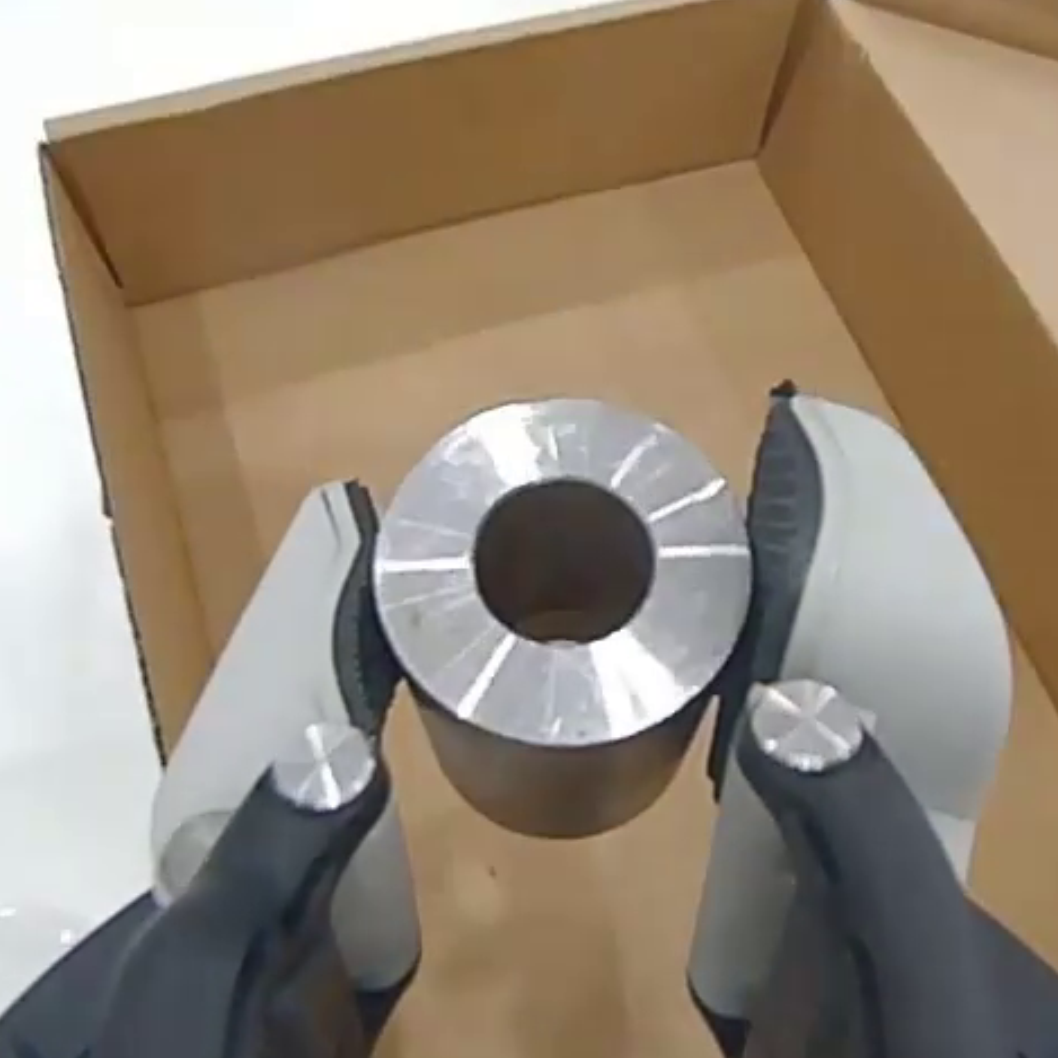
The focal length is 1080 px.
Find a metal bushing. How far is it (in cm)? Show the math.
Pixel: (533, 668)
Opposite edges: (380, 533), (713, 684)
Apparent size = √((713 − 380)² + (684 − 533)²) = 366 px
Physical size ≈ 3.8 cm
Distance = focal length × physical size / apparent size = 1080 × 3.8 / 366 = 11.2 cm
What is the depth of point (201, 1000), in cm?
7.0
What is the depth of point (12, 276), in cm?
31.6
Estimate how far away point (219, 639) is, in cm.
26.7
